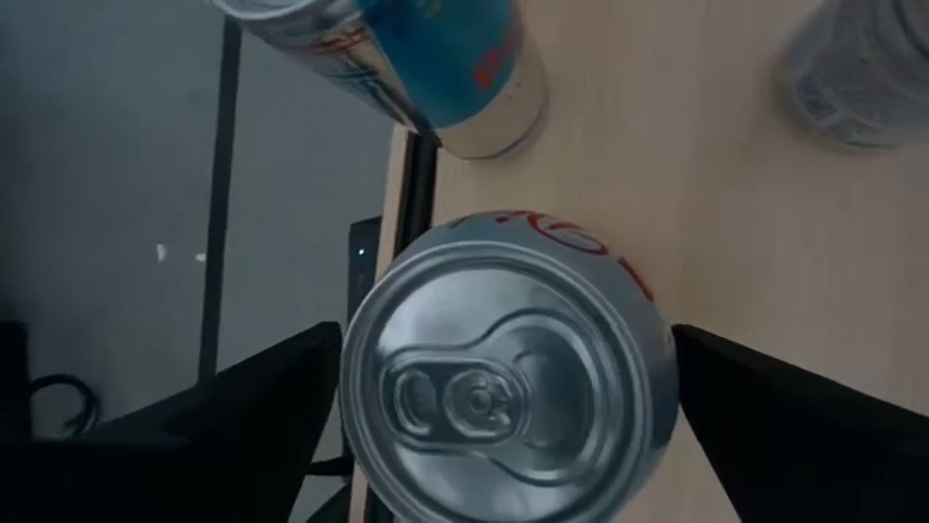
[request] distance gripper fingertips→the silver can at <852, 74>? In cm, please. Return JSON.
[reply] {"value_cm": 11.1}
